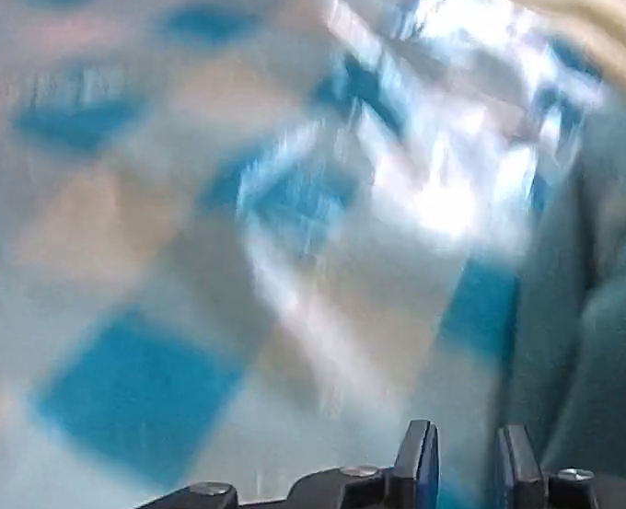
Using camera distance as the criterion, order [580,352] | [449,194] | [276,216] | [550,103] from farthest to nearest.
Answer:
[550,103] > [449,194] > [276,216] > [580,352]

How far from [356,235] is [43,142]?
0.144 metres

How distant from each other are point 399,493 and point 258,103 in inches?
10.15

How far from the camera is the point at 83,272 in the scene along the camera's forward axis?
0.239 m

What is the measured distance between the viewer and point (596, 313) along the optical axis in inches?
8.14

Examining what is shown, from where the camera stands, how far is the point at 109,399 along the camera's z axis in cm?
20.3

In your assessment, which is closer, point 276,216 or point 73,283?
point 73,283

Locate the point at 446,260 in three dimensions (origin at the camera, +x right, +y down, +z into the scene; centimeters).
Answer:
(5.5, 0.2, 28.2)

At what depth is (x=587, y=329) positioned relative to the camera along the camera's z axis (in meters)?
0.201

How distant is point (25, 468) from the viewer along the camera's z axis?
0.173 m

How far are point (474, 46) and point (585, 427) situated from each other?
0.324m

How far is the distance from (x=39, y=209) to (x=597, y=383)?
0.213 meters

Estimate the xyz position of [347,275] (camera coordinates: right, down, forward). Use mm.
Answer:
(13, 8, 260)

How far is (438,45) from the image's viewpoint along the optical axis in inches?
16.66

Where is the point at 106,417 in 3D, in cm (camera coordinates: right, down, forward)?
(-6.4, 4.8, 19.8)

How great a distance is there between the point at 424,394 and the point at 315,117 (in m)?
0.161

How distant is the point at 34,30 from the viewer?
347mm

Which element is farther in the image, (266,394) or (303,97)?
(303,97)

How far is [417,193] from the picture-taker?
0.311 metres

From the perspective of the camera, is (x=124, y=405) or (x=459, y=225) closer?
(x=124, y=405)

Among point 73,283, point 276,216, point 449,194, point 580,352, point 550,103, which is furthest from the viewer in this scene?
point 550,103

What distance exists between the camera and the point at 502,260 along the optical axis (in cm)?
29.2
